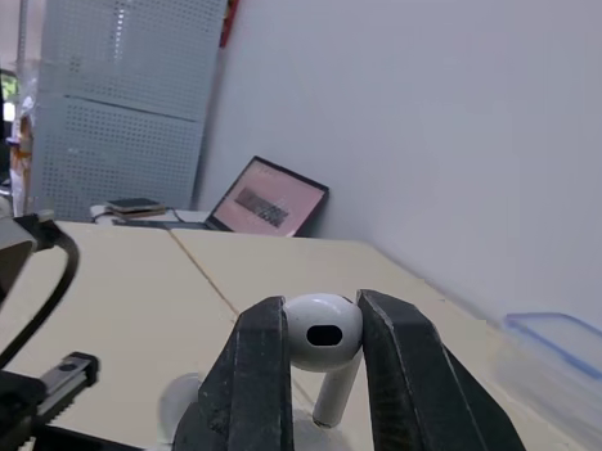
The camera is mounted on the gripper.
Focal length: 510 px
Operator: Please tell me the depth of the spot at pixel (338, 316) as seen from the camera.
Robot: It's roughly 94mm from the lens.
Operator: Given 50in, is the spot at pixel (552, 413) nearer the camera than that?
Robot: yes
